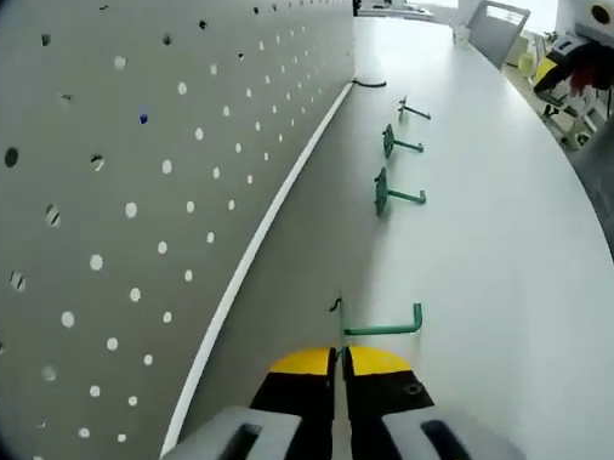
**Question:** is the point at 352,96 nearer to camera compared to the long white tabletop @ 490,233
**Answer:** No.

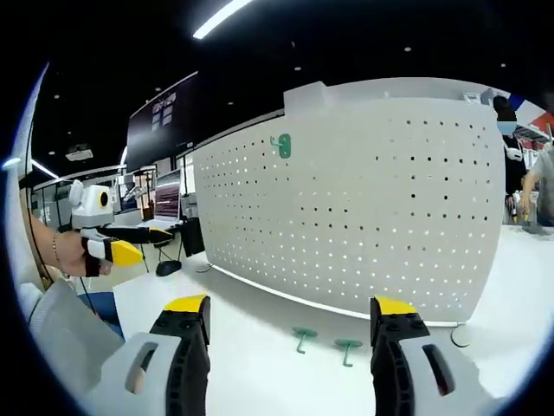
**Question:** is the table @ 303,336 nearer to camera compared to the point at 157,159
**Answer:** Yes.

